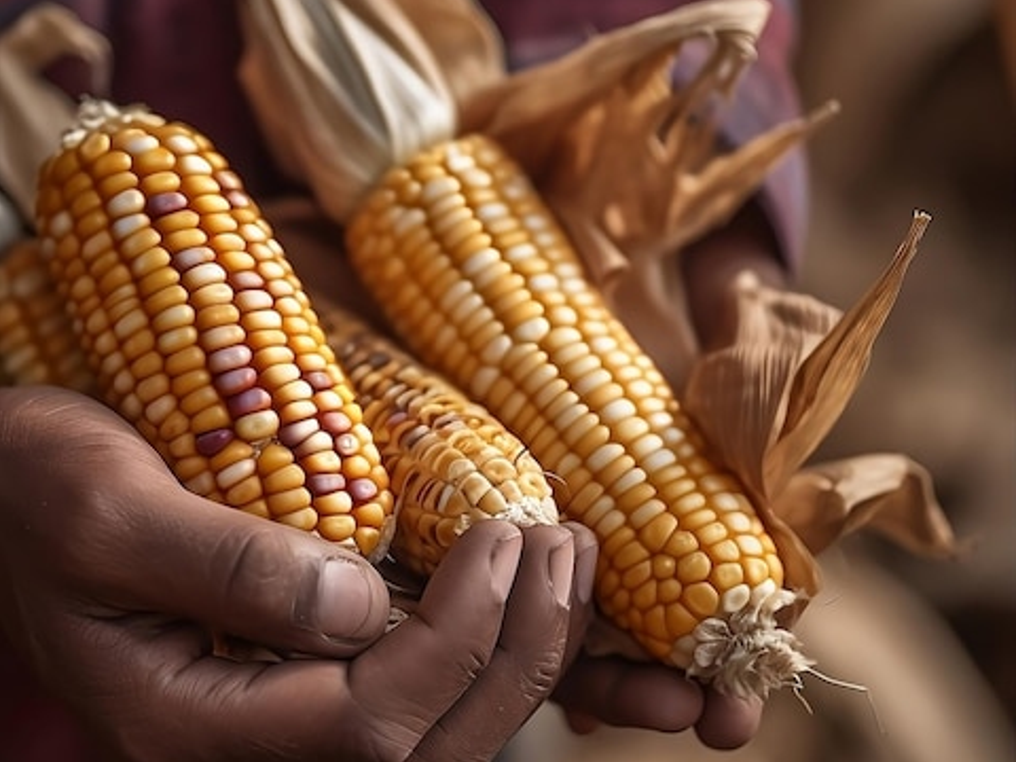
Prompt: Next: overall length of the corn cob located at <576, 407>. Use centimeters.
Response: I'd put the corn cob located at <576, 407> at 15.5 centimeters.

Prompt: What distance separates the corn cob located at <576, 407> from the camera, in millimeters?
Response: I'd say 584 millimeters.

